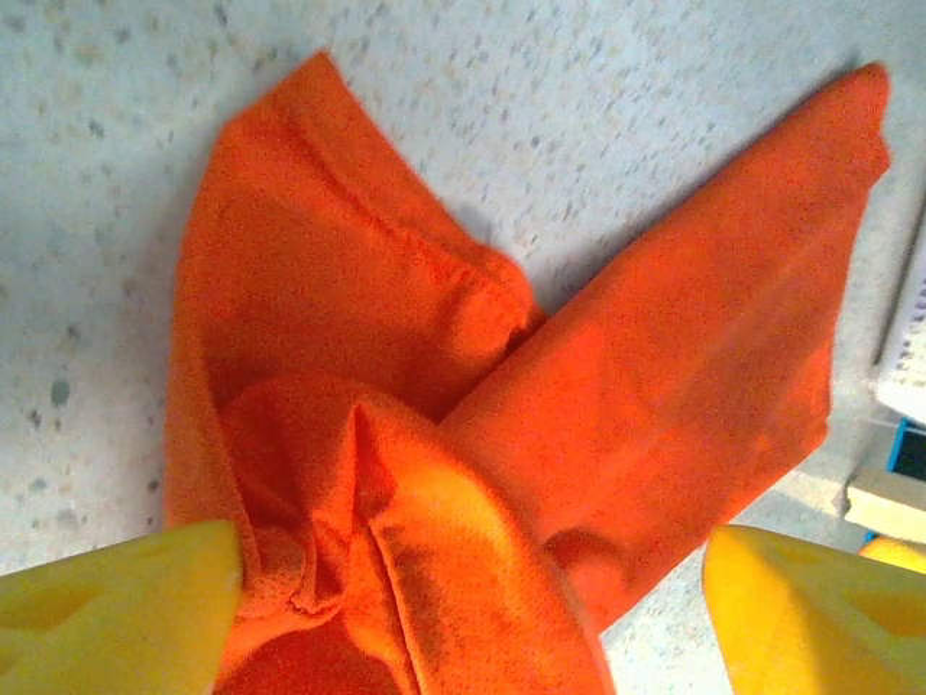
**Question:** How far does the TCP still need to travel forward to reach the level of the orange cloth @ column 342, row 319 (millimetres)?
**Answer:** 68 millimetres

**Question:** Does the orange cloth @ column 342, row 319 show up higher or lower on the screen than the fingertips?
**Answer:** higher

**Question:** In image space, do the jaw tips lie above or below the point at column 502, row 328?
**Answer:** below

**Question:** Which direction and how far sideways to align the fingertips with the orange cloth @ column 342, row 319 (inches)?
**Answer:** left by 1.4 inches

